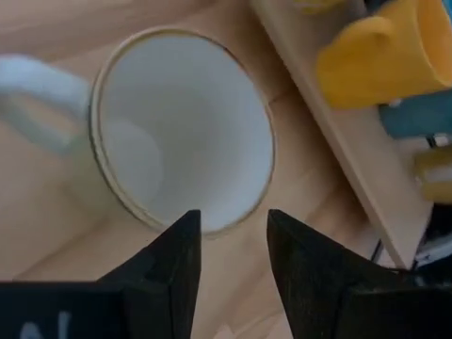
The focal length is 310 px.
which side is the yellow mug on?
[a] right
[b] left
a
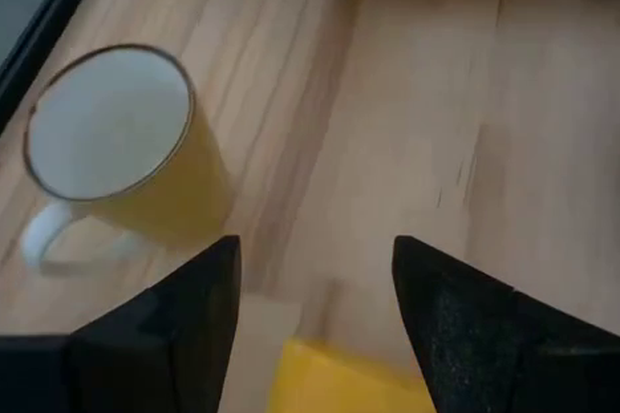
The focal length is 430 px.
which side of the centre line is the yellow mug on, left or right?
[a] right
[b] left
b
